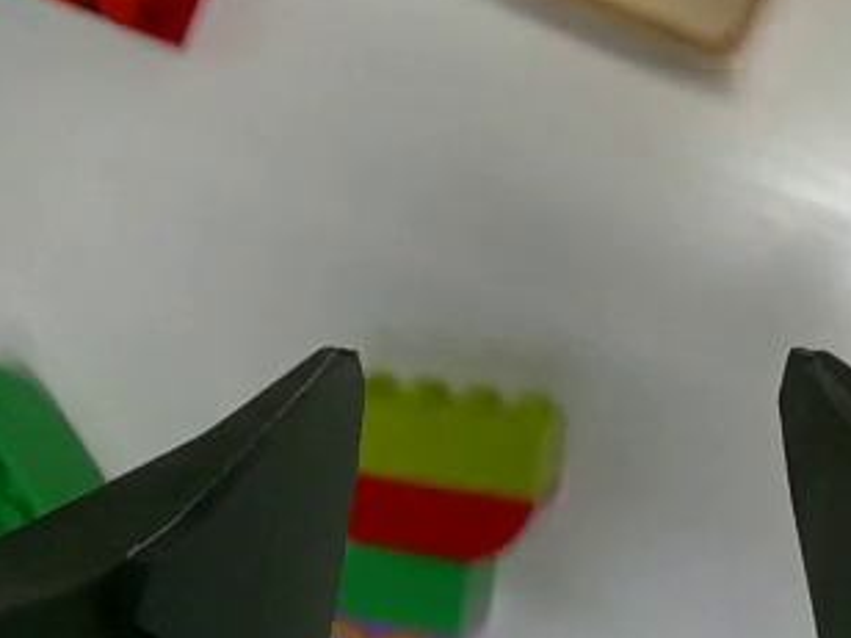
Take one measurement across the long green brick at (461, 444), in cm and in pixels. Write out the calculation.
Actual span ~ 2.6 cm
Edges: (455, 487), (469, 391)
Span in pixels = sqrt((469 - 455)**2 + (487 - 391)**2) = 97 px
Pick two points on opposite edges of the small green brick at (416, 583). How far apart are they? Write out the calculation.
Actual span ~ 1.9 cm
Edges: (411, 629), (420, 557)
Span in pixels = sqrt((420 - 411)**2 + (629 - 557)**2) = 73 px
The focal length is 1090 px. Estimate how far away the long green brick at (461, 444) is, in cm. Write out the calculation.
Distance = focal length * actual span / span in pixels = 1090 * 2.6 / 97 = 29.2 cm
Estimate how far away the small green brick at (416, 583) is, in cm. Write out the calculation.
Distance = focal length * actual span / span in pixels = 1090 * 1.9 / 73 = 28.4 cm
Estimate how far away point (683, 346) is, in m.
0.309
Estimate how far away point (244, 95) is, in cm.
33.6
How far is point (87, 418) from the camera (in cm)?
34.2
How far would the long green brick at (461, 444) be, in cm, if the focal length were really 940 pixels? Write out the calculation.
Distance = focal length * actual span / span in pixels = 940 * 2.6 / 97 = 25.2 cm
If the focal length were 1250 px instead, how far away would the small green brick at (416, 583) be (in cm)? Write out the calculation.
Distance = focal length * actual span / span in pixels = 1250 * 1.9 / 73 = 32.5 cm
